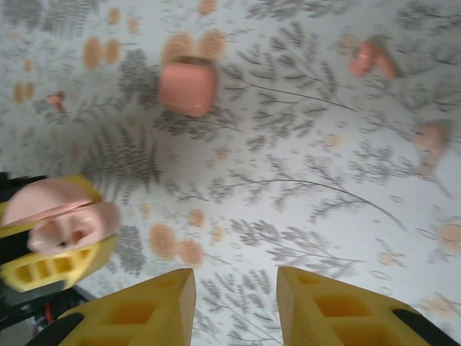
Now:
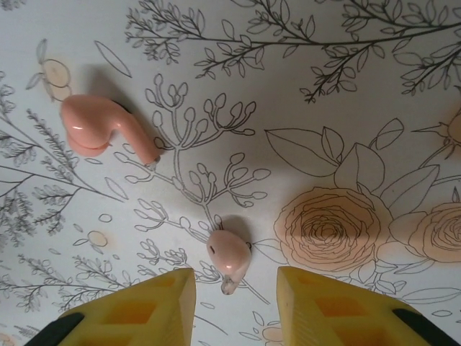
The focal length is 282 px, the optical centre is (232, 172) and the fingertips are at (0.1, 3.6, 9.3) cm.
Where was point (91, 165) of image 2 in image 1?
[346, 89]
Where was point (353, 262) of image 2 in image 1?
out of view
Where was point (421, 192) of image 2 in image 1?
out of view
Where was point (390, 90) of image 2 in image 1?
out of view
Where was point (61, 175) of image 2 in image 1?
[324, 96]
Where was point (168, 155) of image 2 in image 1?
[399, 80]
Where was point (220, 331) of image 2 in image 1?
[400, 228]
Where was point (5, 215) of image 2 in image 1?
[275, 125]
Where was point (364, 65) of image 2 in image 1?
out of view
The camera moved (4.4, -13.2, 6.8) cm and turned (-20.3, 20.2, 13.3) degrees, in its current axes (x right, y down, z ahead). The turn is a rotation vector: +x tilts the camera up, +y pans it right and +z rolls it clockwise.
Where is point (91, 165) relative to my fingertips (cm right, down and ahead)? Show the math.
Same point in image 1: (346, 89)
Lens distortion: small
Without the rotation = (346, 89) rotated by (20.3, -20.2, -13.3) degrees = (215, -44)
Shift in y = -44 - 165 = -209 px
Pixels from centre = -44 - 172 = -216 px
Depth = (focal length × move down - pixels from centre × move ahead) / shift = (282 × (-13.2) - (-216) × 6.8) / (-209) = (-3722.4 - (-1468.8)) / (-209) = -2253.6 / (-209) = 10.8 cm
Right of the camera = (x - centre x) × depth / focal length = (91 - 232) × 10.8 / 282 = -5.4 cm
Down from the camera = (y - centre y) × depth / focal length = (165 - 172) × 10.8 / 282 = -0.3 cm
Offset = (right, down, depth) - fingertips = (-5.4, -0.3, 10.8) - (0.1, 3.6, 9.3) = (-5.5, -3.9, 1.5) cm
Would the fingertips close on that exact spot? no
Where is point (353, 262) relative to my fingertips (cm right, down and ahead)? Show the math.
Same point in image 1: out of view, so can't triangulate
Depth ≈ 10.7 cm
Right of the camera = (x - centre x) × depth / focal length = (353 - 232) × 10.7 / 282 = 4.6 cm
Down from the camera = (y - centre y) × depth / focal length = (262 - 172) × 10.7 / 282 = 3.4 cm
Offset = (right, down, depth) - fingertips = (4.6, 3.4, 10.7) - (0.1, 3.6, 9.3) = (4.5, -0.2, 1.4) cm
Would the fingertips close on that exact spot? maybe
